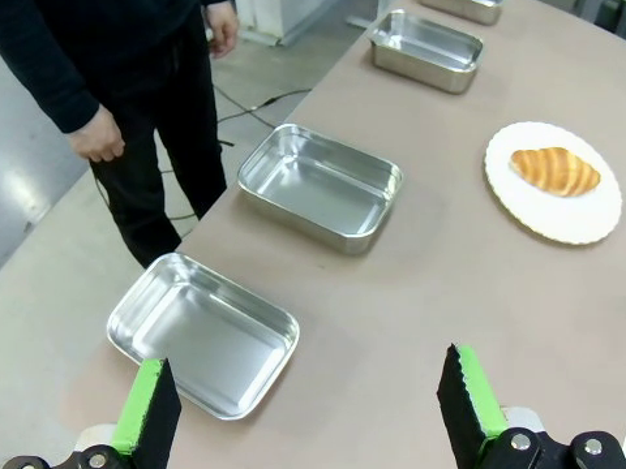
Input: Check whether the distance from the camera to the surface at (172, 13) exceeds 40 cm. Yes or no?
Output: Yes.
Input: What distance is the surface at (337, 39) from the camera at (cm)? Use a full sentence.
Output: From the lens, the surface at (337, 39) is about 227.8 cm away.
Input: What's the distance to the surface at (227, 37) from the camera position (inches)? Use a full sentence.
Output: The surface at (227, 37) is at a depth of 37.7 in.
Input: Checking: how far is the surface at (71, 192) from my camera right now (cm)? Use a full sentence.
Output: Along the camera's viewing axis, the surface at (71, 192) is 177.7 cm out.
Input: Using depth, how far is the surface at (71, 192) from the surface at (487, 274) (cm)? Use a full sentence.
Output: The vector from the surface at (71, 192) to the surface at (487, 274) has a length of 173.5 cm.
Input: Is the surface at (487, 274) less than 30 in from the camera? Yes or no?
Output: Yes.
